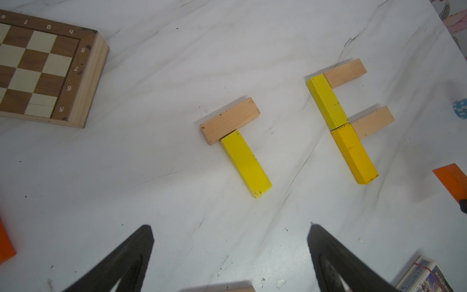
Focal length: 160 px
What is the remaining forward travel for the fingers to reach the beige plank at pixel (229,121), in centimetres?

16.1

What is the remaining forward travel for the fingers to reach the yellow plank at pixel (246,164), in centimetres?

12.6

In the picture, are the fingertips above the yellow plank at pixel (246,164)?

no

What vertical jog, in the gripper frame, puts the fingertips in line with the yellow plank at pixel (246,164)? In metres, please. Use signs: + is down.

+0.039

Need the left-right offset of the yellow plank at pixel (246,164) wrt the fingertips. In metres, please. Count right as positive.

+0.020

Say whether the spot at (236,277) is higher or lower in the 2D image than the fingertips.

lower

